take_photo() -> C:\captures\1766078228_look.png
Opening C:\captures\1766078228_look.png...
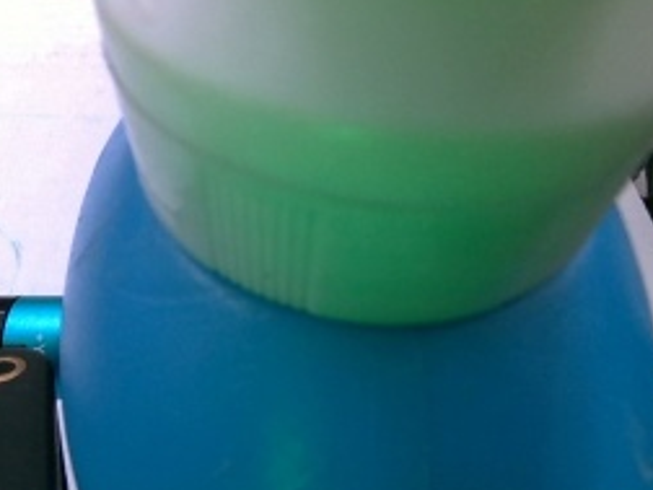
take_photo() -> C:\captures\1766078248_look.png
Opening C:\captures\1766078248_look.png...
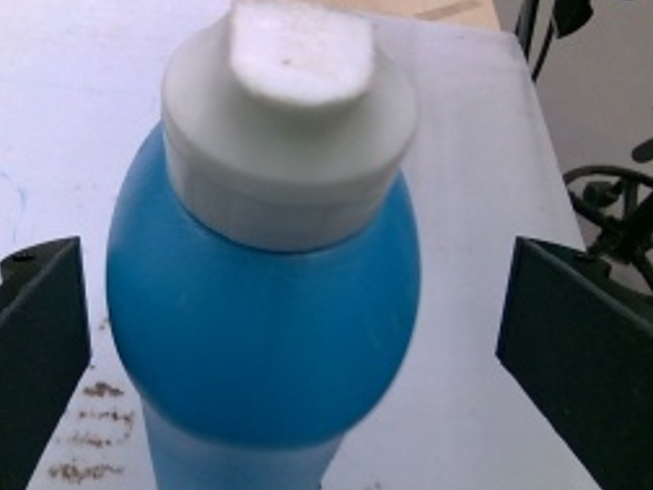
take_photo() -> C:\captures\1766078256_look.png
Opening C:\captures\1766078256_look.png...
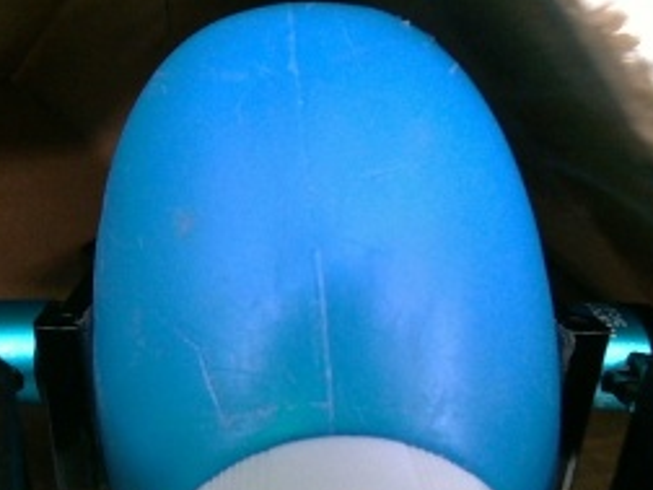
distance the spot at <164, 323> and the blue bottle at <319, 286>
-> 0.020 m
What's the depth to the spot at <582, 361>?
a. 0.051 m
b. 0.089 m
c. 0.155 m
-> b.
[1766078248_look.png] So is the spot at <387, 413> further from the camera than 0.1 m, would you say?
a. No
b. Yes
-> b.
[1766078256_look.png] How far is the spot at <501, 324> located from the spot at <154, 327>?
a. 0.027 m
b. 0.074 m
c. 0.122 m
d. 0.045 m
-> d.
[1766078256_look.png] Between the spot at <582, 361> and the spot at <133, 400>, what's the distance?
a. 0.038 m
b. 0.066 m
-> b.
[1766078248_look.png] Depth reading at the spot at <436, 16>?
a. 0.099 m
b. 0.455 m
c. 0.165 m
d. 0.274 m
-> b.
